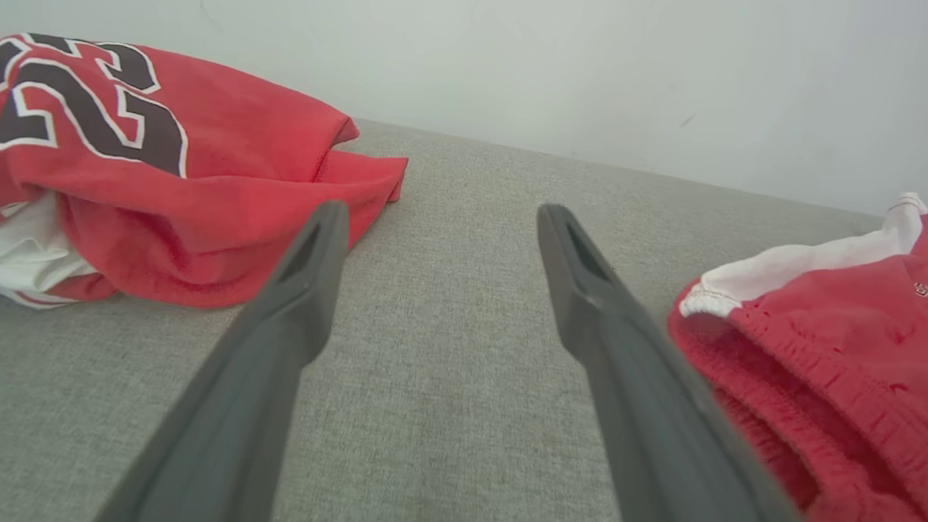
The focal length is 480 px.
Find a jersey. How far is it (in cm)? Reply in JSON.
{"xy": [91, 154], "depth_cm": 16.9}
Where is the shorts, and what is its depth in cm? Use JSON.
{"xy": [875, 341], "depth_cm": 19.9}
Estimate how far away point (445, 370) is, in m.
0.201
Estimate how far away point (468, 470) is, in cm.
16.9
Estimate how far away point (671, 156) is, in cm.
58.1
